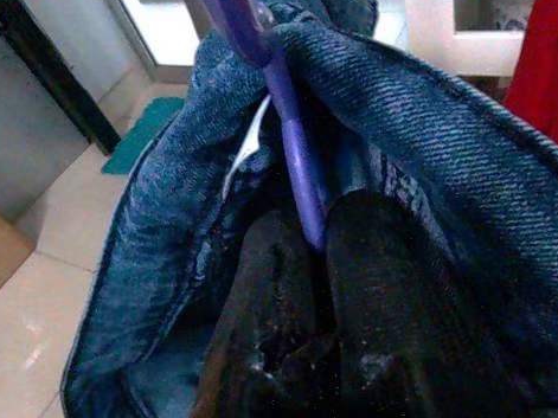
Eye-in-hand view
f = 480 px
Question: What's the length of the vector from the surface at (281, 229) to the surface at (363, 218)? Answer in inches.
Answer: 0.6 in.

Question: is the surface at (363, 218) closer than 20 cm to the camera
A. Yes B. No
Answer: A. Yes

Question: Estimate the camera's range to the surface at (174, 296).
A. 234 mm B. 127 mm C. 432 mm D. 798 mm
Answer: B. 127 mm

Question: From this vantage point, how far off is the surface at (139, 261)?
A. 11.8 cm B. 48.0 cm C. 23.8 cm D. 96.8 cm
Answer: A. 11.8 cm

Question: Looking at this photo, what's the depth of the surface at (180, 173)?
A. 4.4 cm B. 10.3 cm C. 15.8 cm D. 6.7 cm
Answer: B. 10.3 cm

